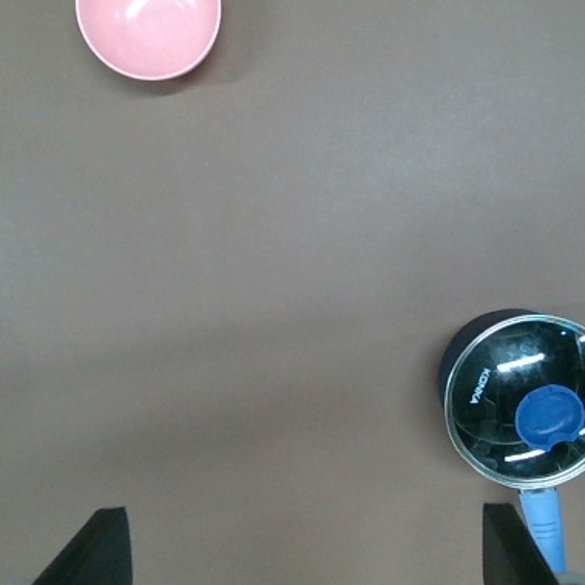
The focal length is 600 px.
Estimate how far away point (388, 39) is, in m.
0.605
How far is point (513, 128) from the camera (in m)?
0.615
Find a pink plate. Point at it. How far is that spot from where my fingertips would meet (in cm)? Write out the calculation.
Where the fingertips would meet: pixel (307, 516), depth ≈ 16.4 cm
Pink plate: pixel (148, 10), depth ≈ 58.5 cm
Ahead = object depth - fingertip depth = 58.5 - 16.4 = 42.1 cm
Right of the fingertips ≈ -18.4 cm
Down from the fingertips ≈ -34.5 cm
Distance = sqrt(ahead^2 + right^2 + down^2) = sqrt(42.1^2 + (-18.4)^2 + (-34.5)^2) = 57.5 cm
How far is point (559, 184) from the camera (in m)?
0.622
